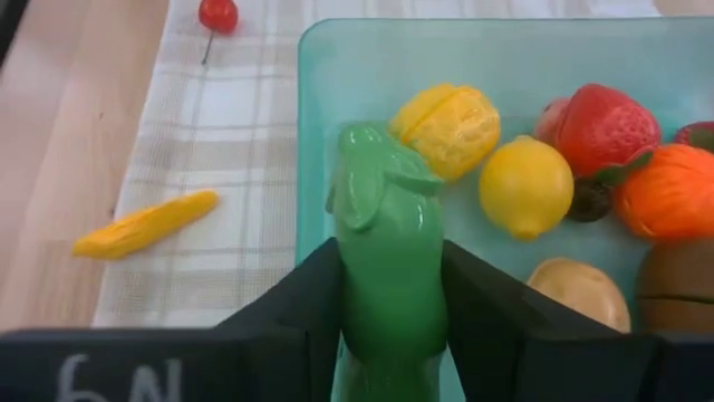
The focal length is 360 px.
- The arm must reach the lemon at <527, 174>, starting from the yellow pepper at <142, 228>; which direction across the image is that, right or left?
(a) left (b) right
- b
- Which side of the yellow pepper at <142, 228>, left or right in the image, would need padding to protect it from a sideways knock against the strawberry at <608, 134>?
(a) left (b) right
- b
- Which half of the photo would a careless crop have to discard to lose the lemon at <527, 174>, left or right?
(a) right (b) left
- a
